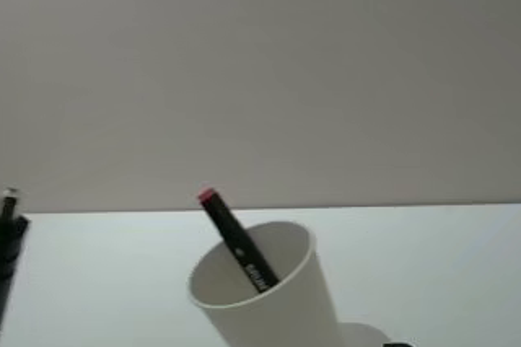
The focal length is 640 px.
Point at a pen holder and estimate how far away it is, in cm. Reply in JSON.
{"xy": [282, 334], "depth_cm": 38.9}
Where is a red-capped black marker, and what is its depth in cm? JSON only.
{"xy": [246, 253], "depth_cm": 43.2}
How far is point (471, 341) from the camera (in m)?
0.44
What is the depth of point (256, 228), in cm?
44.2
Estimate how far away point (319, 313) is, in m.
0.40
